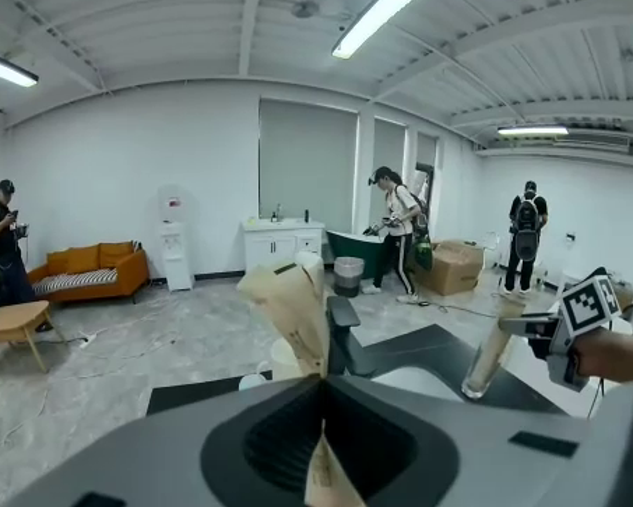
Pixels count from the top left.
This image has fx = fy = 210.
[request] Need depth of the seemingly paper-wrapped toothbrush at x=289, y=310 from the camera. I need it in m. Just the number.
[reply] 0.10
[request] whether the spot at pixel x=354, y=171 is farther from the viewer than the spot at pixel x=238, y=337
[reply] Yes
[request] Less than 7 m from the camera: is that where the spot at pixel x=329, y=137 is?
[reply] Yes
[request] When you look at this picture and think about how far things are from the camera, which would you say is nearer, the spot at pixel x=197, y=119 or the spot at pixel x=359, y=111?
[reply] spot at pixel x=197, y=119
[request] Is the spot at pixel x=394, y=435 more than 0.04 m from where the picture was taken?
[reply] Yes
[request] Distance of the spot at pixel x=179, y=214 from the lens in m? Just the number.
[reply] 2.37
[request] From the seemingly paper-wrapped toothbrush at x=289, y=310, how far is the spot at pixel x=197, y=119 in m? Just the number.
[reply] 3.27
